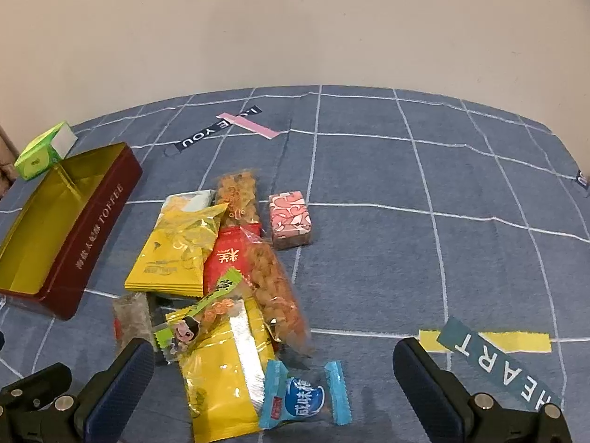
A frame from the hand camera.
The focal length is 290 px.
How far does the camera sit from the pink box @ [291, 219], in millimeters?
238 millimeters
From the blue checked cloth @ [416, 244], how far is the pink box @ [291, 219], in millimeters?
113 millimeters
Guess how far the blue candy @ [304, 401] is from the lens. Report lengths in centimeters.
15.4 centimeters
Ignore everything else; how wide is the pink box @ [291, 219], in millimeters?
34 millimeters
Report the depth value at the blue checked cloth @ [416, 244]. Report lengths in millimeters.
232 millimeters
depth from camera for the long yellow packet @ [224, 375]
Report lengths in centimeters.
17.5 centimeters
